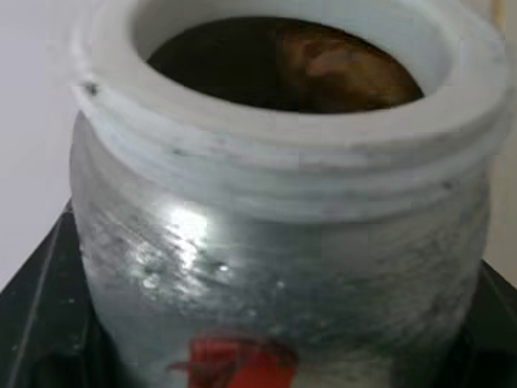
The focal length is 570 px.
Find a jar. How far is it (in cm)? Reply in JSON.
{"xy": [280, 262], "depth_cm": 5.2}
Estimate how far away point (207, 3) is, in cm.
6.3
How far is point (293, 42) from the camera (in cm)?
6.6
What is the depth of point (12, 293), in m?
0.066
